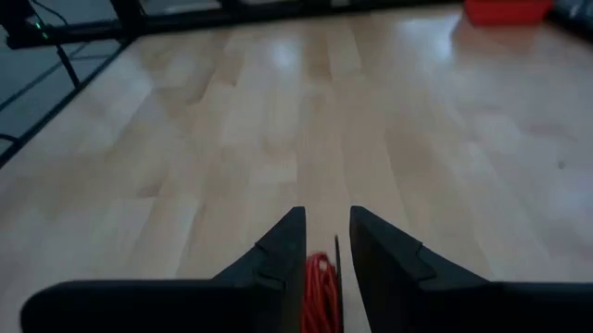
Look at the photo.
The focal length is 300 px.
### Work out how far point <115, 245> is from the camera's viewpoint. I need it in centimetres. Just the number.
23.4

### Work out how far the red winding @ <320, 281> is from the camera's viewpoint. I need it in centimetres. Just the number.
19.3

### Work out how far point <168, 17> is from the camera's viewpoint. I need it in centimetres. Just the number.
60.9

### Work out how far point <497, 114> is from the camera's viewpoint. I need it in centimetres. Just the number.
30.6

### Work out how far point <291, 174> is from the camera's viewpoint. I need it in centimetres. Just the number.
27.3

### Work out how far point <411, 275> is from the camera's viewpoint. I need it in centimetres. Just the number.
5.9

